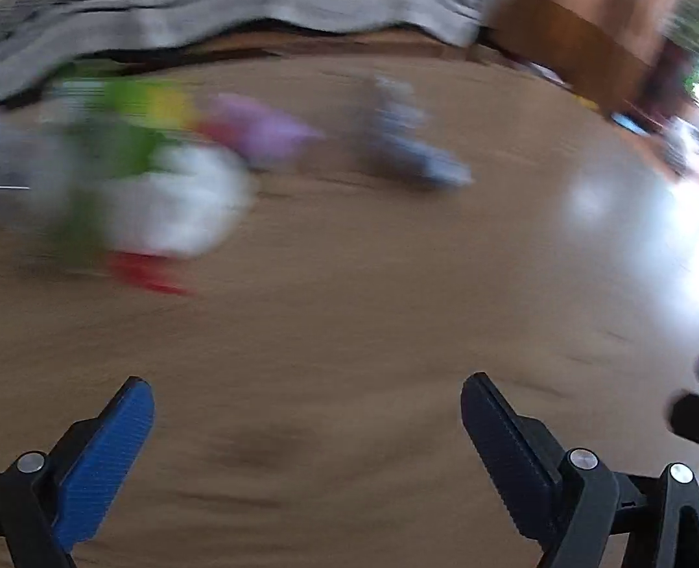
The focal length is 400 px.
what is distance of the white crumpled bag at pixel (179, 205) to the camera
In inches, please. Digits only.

8.2

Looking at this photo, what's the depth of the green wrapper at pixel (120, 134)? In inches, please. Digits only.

6.5

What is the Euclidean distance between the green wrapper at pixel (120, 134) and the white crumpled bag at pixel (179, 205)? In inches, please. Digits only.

2.2

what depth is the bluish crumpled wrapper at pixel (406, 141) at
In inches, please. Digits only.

11.0

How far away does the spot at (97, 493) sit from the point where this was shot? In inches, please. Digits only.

2.6

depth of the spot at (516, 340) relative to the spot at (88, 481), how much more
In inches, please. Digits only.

6.5

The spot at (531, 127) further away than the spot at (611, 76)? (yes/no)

No.

